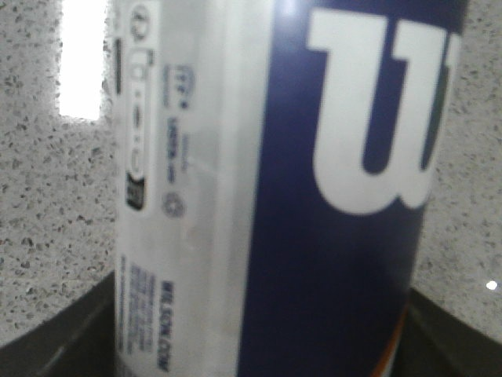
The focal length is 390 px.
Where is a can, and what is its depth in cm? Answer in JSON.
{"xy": [267, 197], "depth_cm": 6.8}
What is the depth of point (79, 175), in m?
0.15
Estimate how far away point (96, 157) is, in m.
0.15
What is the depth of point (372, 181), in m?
0.07
